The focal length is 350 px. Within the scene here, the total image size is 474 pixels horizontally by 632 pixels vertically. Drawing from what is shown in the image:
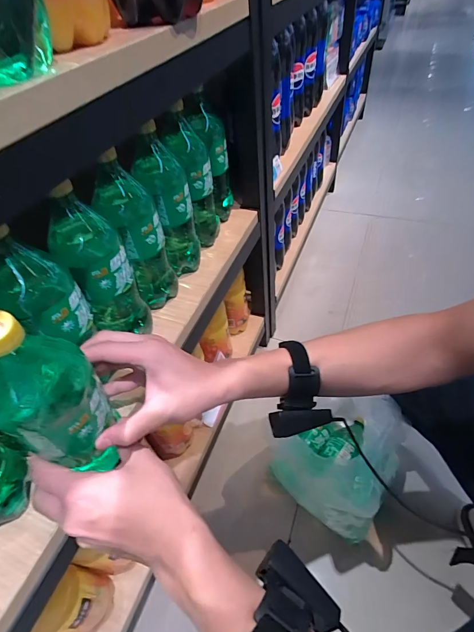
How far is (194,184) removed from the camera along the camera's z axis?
0.57 metres

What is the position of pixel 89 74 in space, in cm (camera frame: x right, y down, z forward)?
(-11.6, -19.1, 27.3)

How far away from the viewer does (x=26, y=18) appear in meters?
0.24

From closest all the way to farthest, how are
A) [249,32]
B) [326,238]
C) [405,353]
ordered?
[405,353], [249,32], [326,238]

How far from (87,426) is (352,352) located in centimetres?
28.0

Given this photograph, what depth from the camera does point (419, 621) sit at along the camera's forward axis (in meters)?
0.74

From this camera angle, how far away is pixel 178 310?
567mm

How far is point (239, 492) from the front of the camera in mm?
817

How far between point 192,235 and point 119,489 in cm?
41.0

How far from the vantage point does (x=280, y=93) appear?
779 millimetres

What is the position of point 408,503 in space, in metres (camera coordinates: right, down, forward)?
(0.397, 0.432, 0.799)

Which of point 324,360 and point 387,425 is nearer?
point 324,360

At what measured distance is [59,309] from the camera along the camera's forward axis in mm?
369

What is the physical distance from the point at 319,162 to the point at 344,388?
3.880ft

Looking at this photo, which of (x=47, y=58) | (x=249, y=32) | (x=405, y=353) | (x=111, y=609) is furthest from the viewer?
(x=111, y=609)

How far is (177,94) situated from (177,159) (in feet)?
0.42

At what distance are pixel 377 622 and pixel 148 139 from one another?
40.31 inches

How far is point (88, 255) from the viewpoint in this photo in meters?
0.40

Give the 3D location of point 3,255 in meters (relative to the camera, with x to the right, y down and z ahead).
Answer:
(-0.220, -0.058, 0.330)

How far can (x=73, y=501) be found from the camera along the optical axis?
29.2 cm

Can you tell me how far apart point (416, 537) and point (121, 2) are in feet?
3.29

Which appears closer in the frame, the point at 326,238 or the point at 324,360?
the point at 324,360

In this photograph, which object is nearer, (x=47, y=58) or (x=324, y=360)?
(x=47, y=58)
